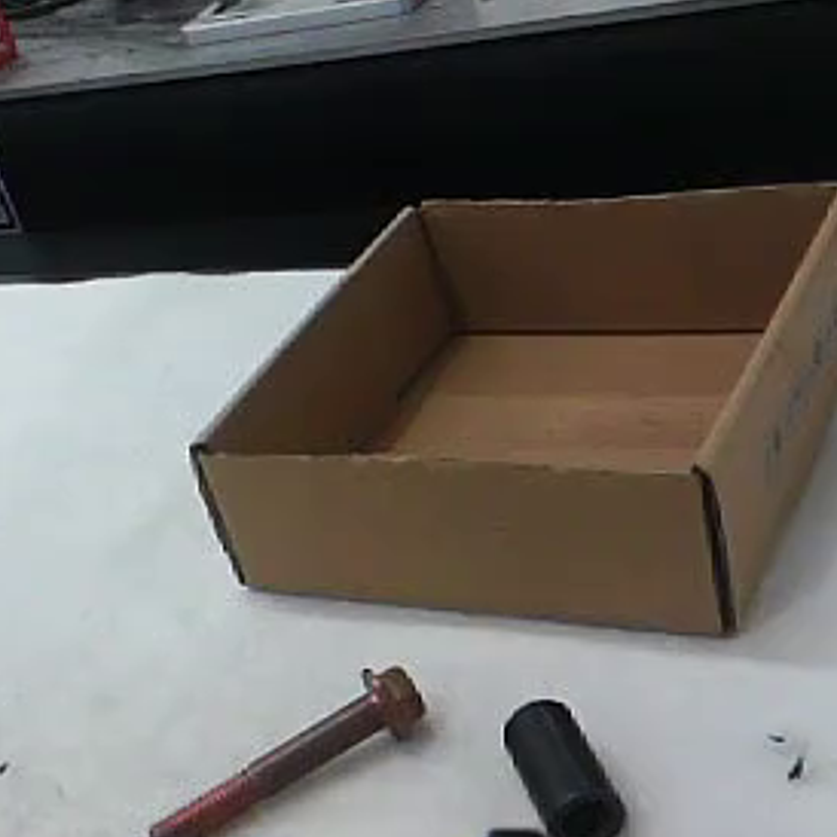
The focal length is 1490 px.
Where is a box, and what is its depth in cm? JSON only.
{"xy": [551, 407], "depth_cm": 48.9}
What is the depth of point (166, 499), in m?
0.506
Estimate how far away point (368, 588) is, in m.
0.421
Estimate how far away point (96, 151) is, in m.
0.782
